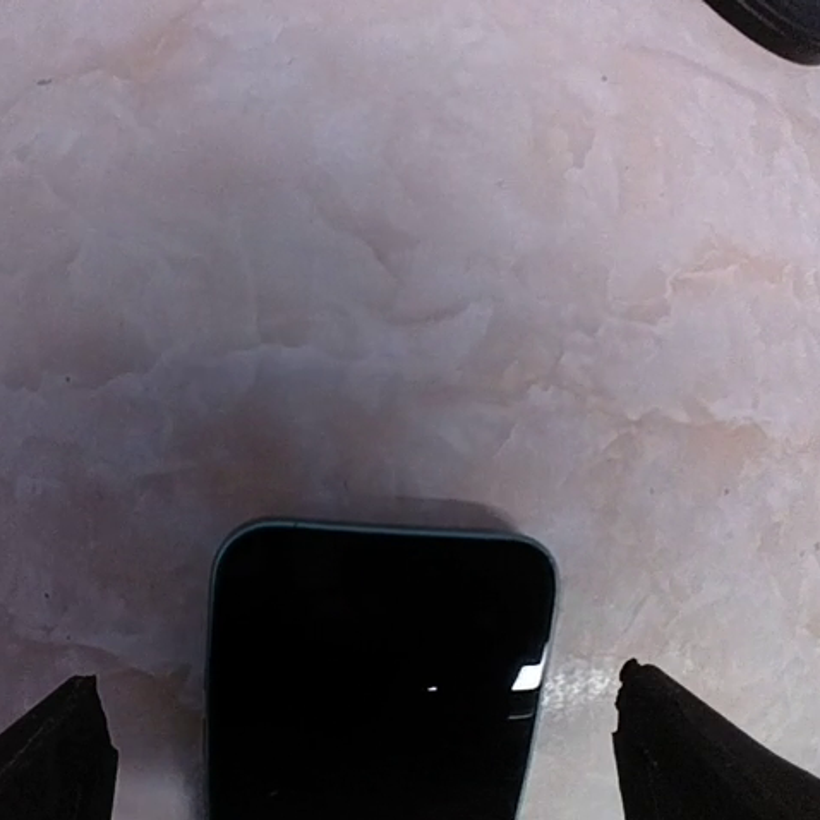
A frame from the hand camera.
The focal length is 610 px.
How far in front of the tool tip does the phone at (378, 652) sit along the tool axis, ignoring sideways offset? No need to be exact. approx. 2 cm
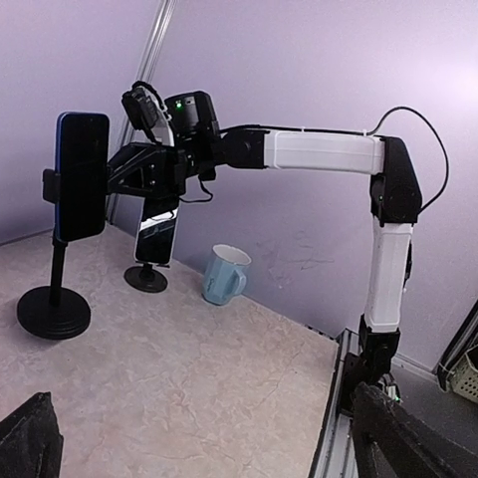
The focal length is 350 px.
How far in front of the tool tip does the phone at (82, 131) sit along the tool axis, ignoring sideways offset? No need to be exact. approx. 31 cm
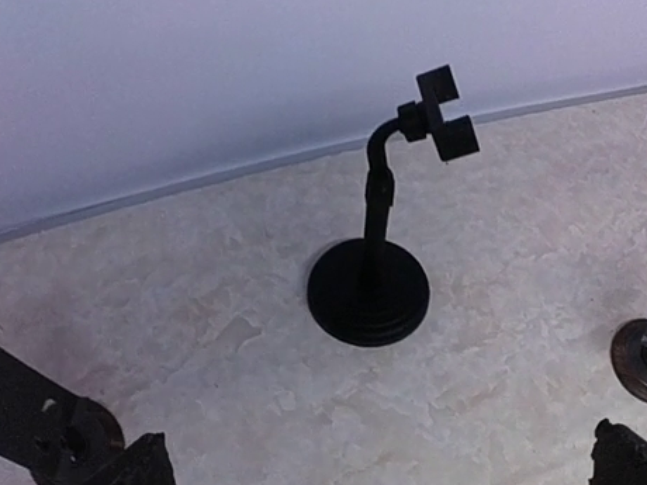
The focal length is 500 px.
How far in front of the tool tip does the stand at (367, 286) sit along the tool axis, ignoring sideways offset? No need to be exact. approx. 31 cm
